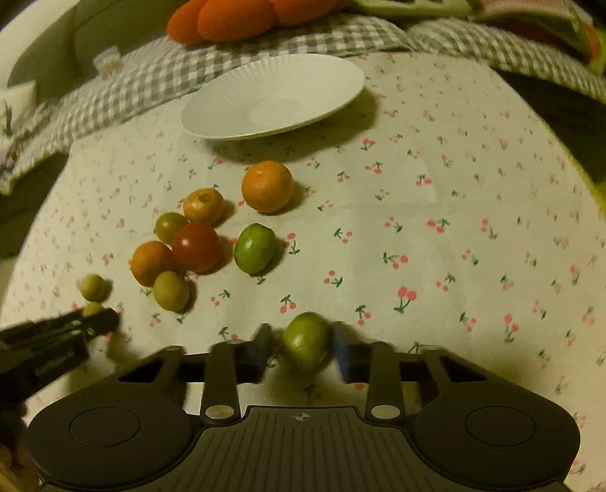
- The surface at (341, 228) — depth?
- 0.209 metres.
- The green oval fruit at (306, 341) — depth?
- 0.136 metres.
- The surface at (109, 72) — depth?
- 0.472 metres.
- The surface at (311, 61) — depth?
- 0.314 metres.
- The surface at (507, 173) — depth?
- 0.211 metres.
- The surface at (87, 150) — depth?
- 0.404 metres.
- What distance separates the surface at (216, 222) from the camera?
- 0.236 metres.
